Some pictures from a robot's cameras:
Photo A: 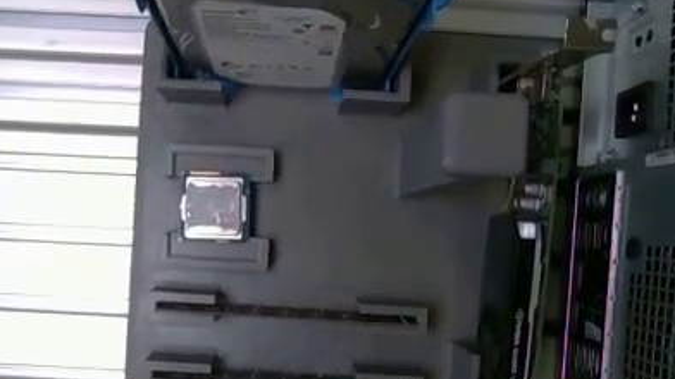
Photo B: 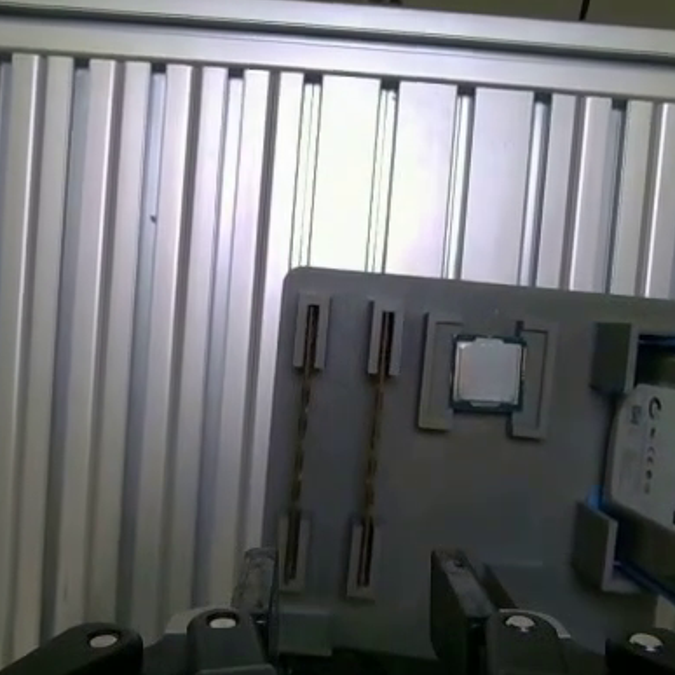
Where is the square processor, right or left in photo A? left
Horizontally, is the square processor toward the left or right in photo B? right
